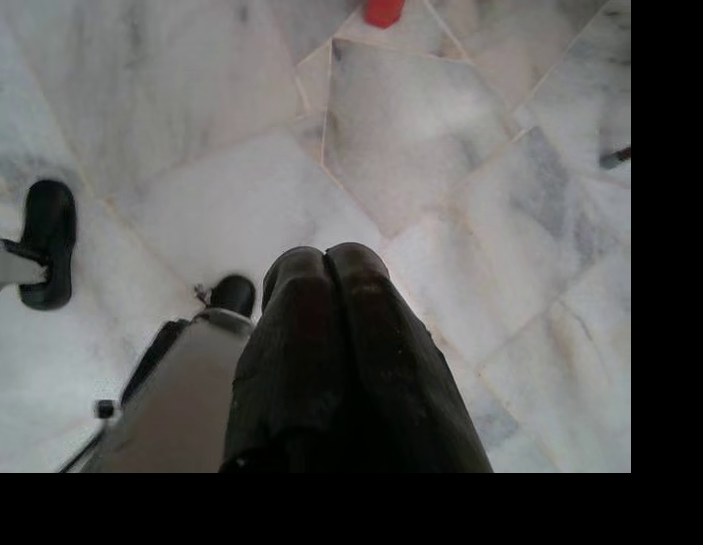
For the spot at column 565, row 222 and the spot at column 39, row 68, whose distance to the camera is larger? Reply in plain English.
My answer is the spot at column 565, row 222.

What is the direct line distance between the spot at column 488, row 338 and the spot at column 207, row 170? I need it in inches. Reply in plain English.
It's about 22 inches.

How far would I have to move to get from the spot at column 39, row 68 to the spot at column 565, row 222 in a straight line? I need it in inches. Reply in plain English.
I get 35 inches.

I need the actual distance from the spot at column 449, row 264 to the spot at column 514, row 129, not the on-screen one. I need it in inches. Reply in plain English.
roughly 10 inches

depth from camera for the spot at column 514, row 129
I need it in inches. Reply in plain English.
26 inches.

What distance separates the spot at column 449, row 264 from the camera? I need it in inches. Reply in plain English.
26 inches, roughly.

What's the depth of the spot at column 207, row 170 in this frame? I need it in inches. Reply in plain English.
Looks like 24 inches.

